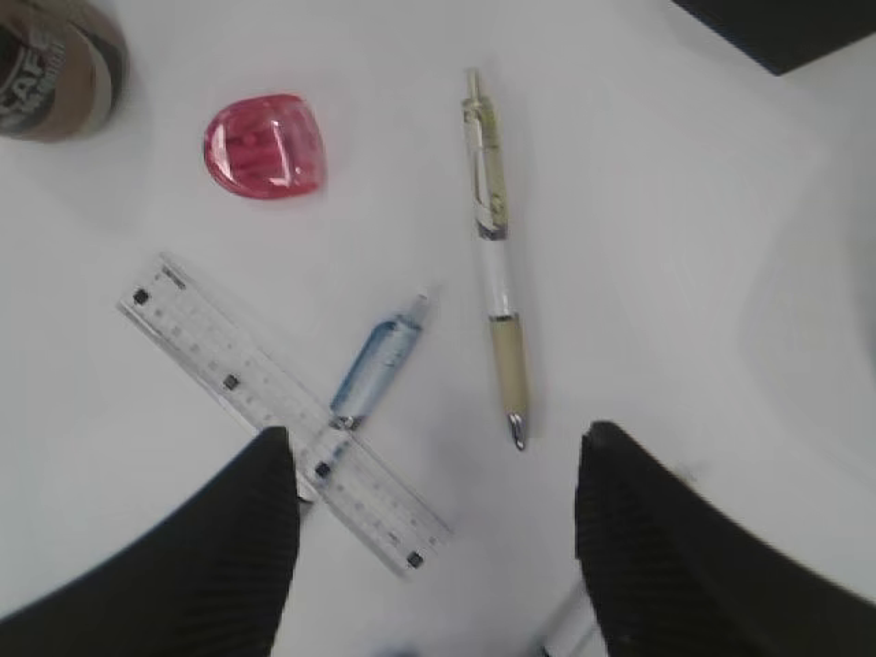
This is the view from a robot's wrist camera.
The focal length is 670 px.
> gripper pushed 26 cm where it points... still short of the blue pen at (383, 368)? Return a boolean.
False
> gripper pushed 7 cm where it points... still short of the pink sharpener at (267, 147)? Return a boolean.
True
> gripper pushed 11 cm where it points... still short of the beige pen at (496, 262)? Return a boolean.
True
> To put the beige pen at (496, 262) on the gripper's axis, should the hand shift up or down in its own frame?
It's down.
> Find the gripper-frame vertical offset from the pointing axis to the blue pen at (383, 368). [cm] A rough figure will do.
It's 6 cm down in the gripper's frame.
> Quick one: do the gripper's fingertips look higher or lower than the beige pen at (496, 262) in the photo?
The gripper's fingertips are lower in the photo.
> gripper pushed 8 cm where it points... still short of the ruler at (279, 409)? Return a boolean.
True
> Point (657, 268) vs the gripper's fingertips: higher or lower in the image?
Point (657, 268) is higher in the image.
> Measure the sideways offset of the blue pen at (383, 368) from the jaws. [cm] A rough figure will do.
Looks like 2 cm to the left.
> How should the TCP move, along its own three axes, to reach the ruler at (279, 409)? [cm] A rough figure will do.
It's 6 cm to the left, 8 cm down and 14 cm forward in the gripper's frame.
